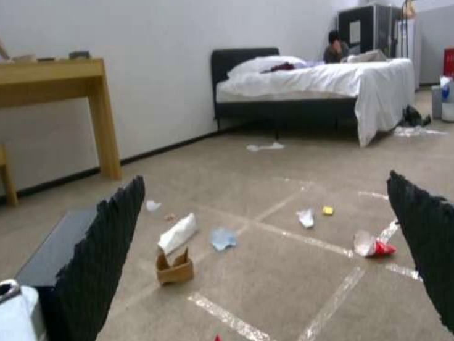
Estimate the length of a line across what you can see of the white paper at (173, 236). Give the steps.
Physical span ≈ 22.0 cm
Edges: (161, 247), (195, 220)
Span in the image = √((195 − 161)² + (247 − 220)²) = 43 px
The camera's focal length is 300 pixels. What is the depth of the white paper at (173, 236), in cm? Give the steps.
Depth = focal length × physical span ÷ span in the image = 300 × 22.0 ÷ 43 = 153.5 cm
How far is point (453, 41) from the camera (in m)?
5.672
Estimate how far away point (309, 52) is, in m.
5.304
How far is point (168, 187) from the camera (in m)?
2.250
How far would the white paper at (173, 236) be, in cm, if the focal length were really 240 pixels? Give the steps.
Depth = focal length × physical span ÷ span in the image = 240 × 22.0 ÷ 43 = 122.8 cm
